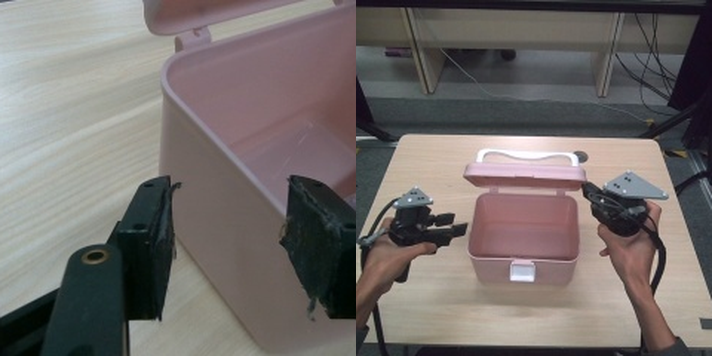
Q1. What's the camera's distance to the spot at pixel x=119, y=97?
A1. Roughly 322 millimeters.

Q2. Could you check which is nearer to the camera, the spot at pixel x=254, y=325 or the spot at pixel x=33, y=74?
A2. The spot at pixel x=254, y=325.

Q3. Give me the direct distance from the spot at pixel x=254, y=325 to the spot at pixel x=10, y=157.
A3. Roughly 222 millimeters.

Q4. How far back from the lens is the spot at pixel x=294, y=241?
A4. Roughly 93 millimeters.

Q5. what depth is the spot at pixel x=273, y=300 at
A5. Roughly 159 millimeters.

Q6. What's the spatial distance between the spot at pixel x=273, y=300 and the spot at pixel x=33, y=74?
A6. Roughly 301 millimeters.

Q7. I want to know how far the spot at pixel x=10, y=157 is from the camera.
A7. Roughly 267 millimeters.

